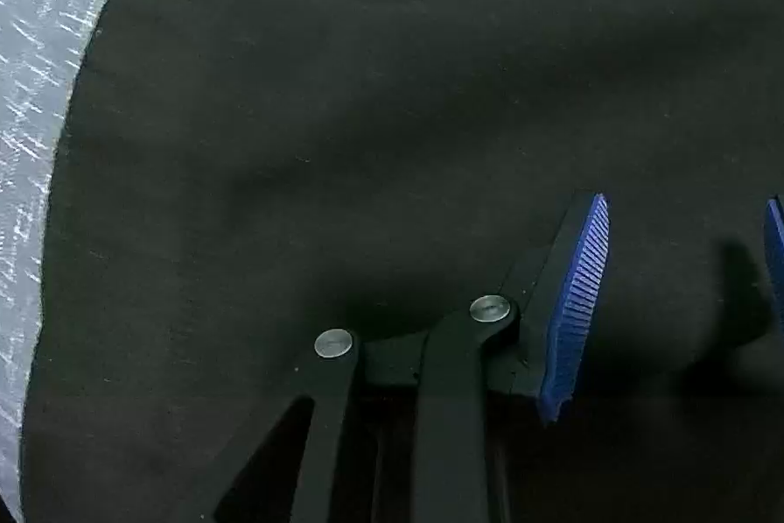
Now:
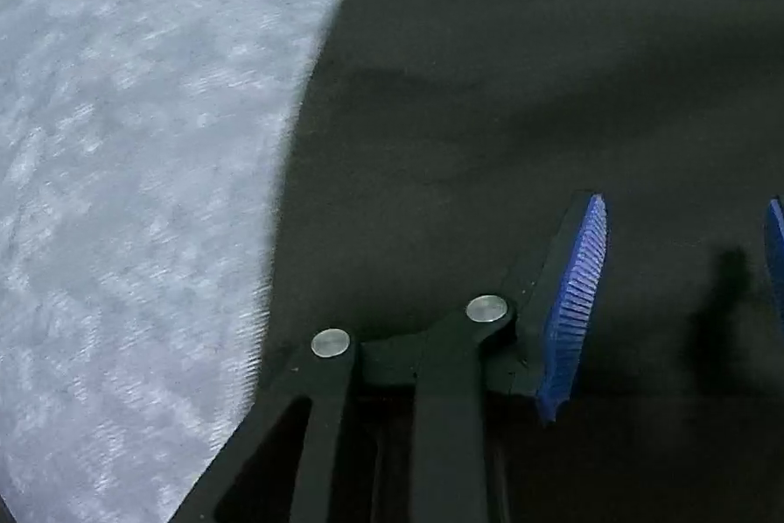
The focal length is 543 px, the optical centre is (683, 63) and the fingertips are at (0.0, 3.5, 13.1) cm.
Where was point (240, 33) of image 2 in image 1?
[22, 92]
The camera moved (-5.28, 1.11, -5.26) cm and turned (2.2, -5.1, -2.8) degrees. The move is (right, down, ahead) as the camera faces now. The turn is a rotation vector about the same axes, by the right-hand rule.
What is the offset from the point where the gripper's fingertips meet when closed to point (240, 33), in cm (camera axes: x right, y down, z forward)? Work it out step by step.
Same point in image 1: (22, 92)
Lens distortion: too large to triangulate
Estimated depth ≈ 13.7 cm
Right of the camera ≈ -15.0 cm
Down from the camera ≈ -1.0 cm
Offset = (right, down, depth) - fingertips = (-15.0, -1.0, 13.7) - (0.0, 3.5, 13.1) = (-15.0, -4.5, 0.6) cm
Would closing now pinch that exact spot? no
